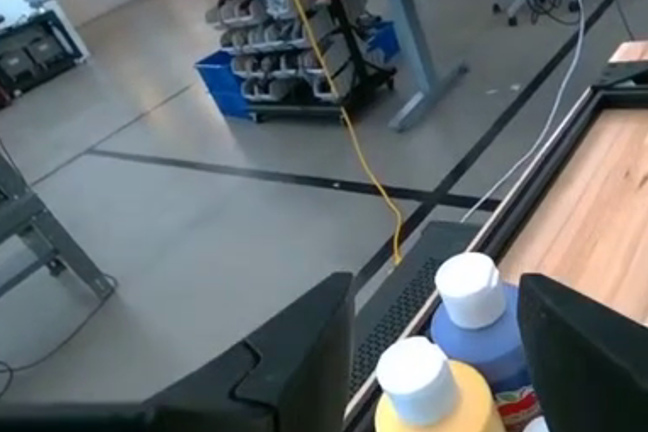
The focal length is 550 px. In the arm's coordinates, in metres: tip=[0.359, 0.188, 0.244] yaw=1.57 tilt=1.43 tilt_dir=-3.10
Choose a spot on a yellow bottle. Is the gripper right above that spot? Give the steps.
Yellow bottle: pixel (438, 426)
Going straight down, the gripper lands: below the image
Error right in the image ~ -0.024 m
Error up in the image ~ 0.058 m
Image right, in the arm's axes = (cos(yaw), sin(yaw)) = (cos(1.57), sin(1.57)) = (0.001, 1.000)
Image up, in the arm's axes = (-sin(yaw), cos(yaw)) = (-1.000, 0.001)
Move = error right * image right + error up * image up = -0.024 * (0.001, 1.000) + 0.058 * (-1.000, 0.001) = (-0.058, -0.024) m
Goal = tip + move = (0.359, 0.188) + (-0.058, -0.024) = (0.301, 0.164) m
Length of the move = sqrt((-0.058)**2 + (-0.024)**2) = 0.063 m
Lined up (within 0.02 m)? 0.063 >= 0.02, so no
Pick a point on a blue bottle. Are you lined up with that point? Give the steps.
Blue bottle: pixel (484, 341)
Going straight down, the gripper lands: below the image
Error right in the image ~ 0.000 m
Error up in the image ~ 0.095 m
Image right, in the arm's axes = (cos(yaw), sin(yaw)) = (cos(1.57), sin(1.57)) = (0.001, 1.000)
Image up, in the arm's axes = (-sin(yaw), cos(yaw)) = (-1.000, 0.001)
Move = error right * image right + error up * image up = 0.000 * (0.001, 1.000) + 0.095 * (-1.000, 0.001) = (-0.095, 0.000) m
Goal = tip + move = (0.359, 0.188) + (-0.095, 0.000) = (0.264, 0.188) m
Length of the move = sqrt((-0.095)**2 + 0.000**2) = 0.095 m
Lined up (within 0.02 m)? 0.095 >= 0.02, so no
